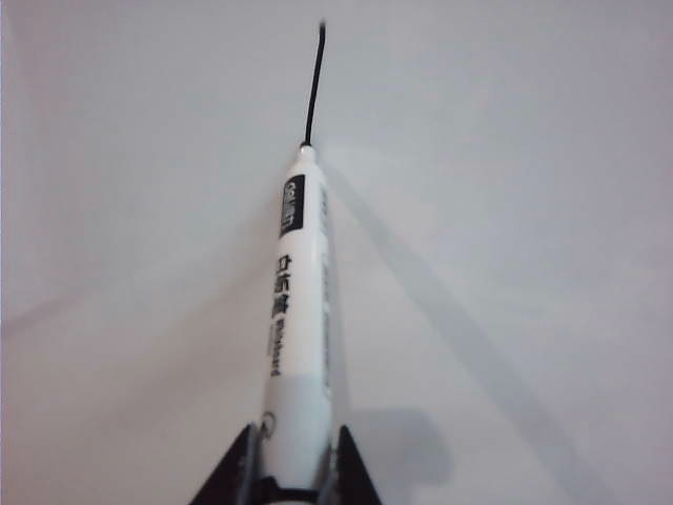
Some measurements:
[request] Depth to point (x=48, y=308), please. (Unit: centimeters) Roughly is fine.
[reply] 30
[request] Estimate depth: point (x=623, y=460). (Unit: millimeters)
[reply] 174
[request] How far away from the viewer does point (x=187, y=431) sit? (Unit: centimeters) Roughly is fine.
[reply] 28
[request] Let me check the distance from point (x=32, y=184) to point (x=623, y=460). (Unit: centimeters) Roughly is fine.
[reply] 31
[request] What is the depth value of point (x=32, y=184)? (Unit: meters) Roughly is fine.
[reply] 0.26
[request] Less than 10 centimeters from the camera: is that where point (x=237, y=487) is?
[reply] Yes
